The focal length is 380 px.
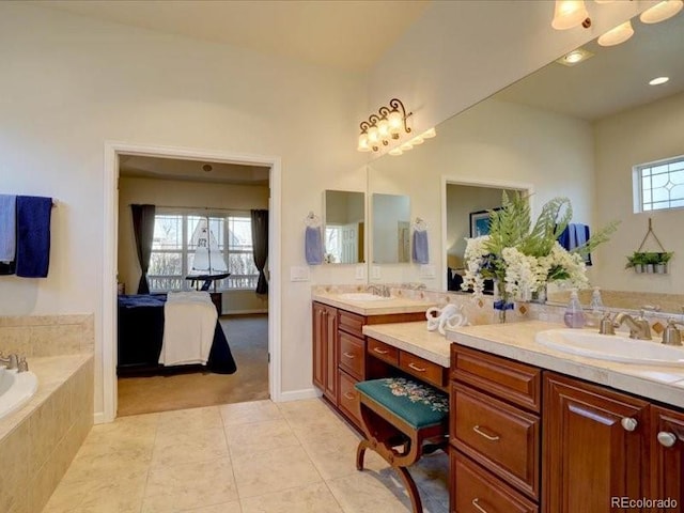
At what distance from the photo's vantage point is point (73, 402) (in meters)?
2.30

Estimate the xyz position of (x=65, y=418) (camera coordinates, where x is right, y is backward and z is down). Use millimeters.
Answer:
(-1580, -2160, 926)

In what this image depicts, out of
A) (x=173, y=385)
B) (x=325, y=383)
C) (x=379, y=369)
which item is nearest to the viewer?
(x=379, y=369)

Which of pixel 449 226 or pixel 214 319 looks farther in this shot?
pixel 214 319

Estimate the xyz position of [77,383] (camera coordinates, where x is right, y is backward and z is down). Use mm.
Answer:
(-1683, -2404, 806)

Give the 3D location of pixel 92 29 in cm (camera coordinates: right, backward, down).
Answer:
(-183, -277, -167)

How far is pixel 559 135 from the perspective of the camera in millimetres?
1958

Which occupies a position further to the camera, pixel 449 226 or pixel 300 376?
pixel 300 376

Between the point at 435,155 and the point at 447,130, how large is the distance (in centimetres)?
23

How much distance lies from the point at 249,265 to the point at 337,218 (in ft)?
16.9

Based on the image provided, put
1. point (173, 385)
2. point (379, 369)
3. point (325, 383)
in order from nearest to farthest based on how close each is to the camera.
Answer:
point (379, 369) → point (325, 383) → point (173, 385)

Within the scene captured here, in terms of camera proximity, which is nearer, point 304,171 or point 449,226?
point 449,226

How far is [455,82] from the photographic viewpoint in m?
2.46

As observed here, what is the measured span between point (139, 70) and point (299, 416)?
2920 mm

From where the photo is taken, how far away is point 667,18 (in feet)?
4.61

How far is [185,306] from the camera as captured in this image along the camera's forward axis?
4.04 m

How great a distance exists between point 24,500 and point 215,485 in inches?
31.9

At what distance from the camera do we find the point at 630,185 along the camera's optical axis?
1.63 metres

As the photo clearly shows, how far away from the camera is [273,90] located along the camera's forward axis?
10.6 feet

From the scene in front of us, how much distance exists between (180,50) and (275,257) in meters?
1.79

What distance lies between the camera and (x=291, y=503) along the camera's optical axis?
6.09 feet

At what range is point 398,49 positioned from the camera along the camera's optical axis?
120 inches

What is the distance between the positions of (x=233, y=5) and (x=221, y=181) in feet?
17.5
